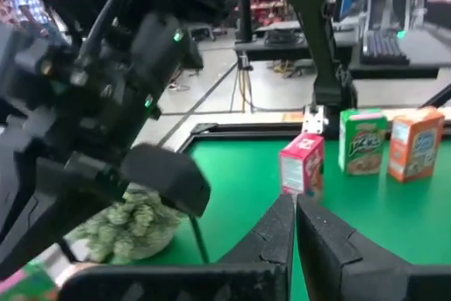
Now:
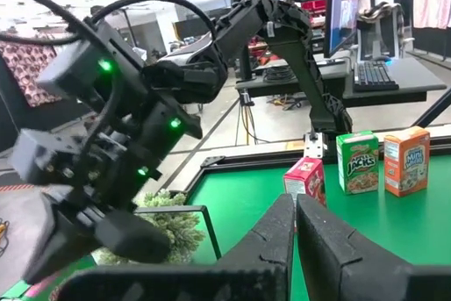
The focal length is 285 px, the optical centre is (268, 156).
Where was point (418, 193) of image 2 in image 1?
[422, 180]
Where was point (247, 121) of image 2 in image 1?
[244, 87]
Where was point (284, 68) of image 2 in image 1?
[288, 32]
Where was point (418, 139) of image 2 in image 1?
[432, 122]
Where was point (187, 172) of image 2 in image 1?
[179, 136]
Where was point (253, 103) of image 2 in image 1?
[251, 68]
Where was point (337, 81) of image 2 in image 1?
[343, 50]
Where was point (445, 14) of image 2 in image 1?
out of view
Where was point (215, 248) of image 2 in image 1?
[196, 233]
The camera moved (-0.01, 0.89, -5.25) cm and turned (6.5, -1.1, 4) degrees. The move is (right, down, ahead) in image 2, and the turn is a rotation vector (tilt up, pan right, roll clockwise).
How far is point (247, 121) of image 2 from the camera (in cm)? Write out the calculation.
In image 1: (244, 87)
Lens distortion: small
Corrected for the turn = (244, 87) rotated by (-6.5, 1.1, -4) degrees = (246, 122)
Disparity in x = 246 - 247 = -1 px, too small to triangulate
Depth by eye ≈ 141.6 cm
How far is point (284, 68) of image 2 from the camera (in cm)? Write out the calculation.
In image 1: (288, 32)
Lens distortion: small
Corrected for the turn = (288, 32) rotated by (-6.5, 1.1, -4) degrees = (285, 67)
Disparity in x = 285 - 284 = 1 px, too small to triangulate
Depth by eye ≈ 114.9 cm
